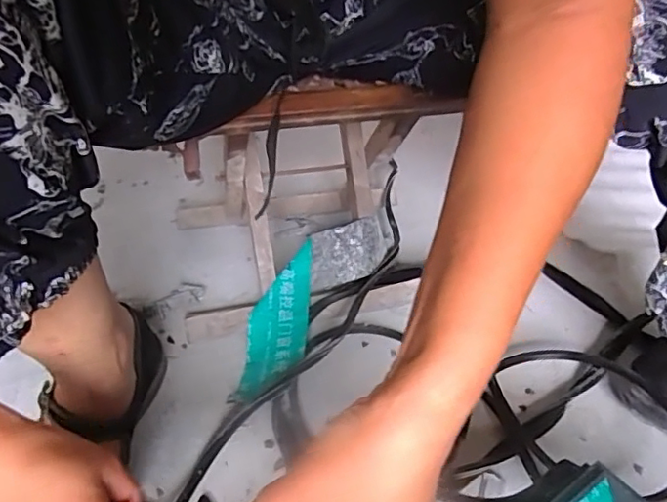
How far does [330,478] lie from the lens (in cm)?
25.3

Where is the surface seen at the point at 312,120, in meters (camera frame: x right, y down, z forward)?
(-0.019, -0.116, 0.499)

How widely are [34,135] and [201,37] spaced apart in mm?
146

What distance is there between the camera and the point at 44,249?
0.272 meters

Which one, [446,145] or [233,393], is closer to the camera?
[233,393]

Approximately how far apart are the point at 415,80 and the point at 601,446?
1.261 ft

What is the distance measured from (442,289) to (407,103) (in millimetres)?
286

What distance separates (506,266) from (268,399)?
0.343 metres

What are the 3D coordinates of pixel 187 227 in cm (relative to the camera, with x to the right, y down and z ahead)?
(-20.1, -3.3, 77.3)

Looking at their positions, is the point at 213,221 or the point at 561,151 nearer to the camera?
the point at 561,151

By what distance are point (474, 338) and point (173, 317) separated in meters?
0.461

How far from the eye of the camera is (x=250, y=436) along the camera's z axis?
51.9 centimetres

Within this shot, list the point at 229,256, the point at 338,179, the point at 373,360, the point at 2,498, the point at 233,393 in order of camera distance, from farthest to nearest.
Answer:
the point at 338,179, the point at 229,256, the point at 373,360, the point at 233,393, the point at 2,498

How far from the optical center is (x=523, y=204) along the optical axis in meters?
0.261

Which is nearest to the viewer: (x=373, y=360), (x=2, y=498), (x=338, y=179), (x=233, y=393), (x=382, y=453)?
(x=382, y=453)

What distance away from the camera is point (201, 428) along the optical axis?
1.739 feet

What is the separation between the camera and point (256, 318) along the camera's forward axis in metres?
0.615

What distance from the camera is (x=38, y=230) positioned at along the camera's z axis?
26.4cm

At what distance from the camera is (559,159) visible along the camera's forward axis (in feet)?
0.854

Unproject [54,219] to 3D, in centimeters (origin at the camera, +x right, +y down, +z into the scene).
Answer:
(-13.5, -1.5, 26.9)

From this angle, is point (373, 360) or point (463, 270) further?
point (373, 360)

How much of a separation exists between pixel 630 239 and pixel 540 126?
0.511 metres

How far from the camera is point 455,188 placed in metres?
0.289
